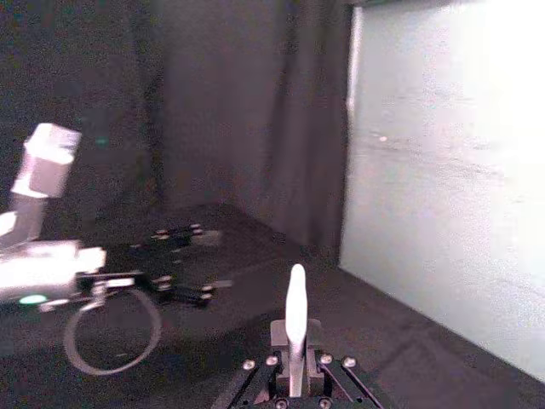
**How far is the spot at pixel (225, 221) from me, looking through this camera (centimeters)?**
78.1 centimeters.

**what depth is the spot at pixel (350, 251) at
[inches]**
38.2 inches.

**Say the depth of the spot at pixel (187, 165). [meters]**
0.821 meters.

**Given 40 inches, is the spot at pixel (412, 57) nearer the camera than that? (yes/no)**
Yes.

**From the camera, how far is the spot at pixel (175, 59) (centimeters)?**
71.7 centimeters.

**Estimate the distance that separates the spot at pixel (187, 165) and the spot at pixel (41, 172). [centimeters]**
58.5 centimeters.

